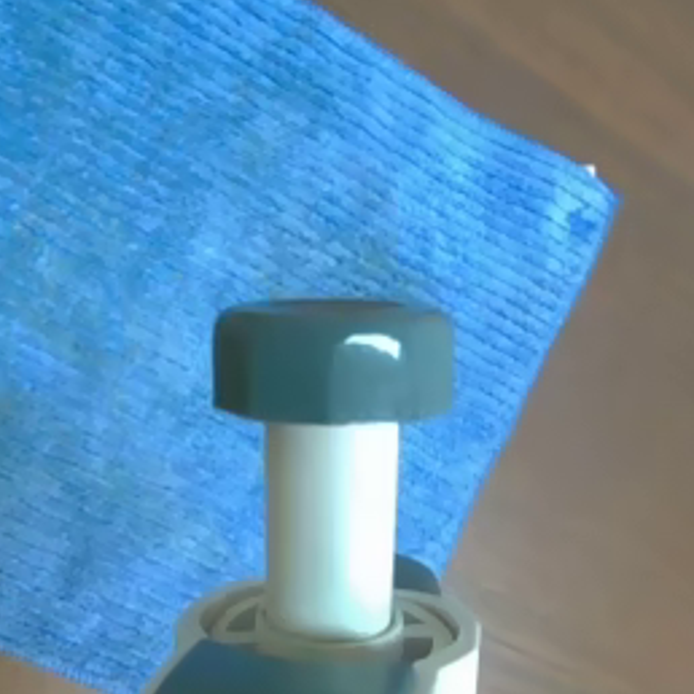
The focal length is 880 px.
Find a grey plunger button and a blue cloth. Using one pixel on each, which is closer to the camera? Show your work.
Grey plunger button: at (326, 364), depth: about 6.7 cm
Blue cloth: at (154, 154), depth: about 37.3 cm
Compare the depths: 6.7 < 37.3
Answer: grey plunger button
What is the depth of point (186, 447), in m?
0.37
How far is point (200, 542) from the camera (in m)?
0.37
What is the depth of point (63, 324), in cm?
36.1
